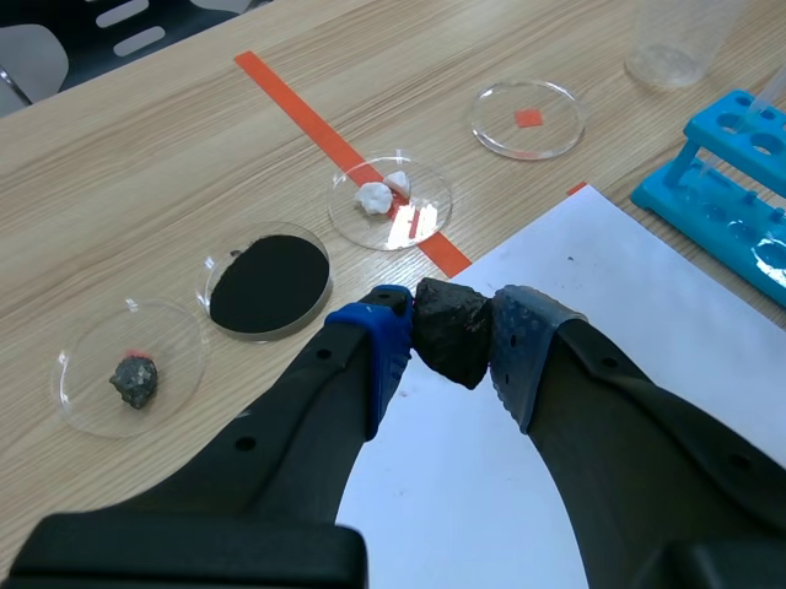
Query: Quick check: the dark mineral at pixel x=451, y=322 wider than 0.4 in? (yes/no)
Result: Yes
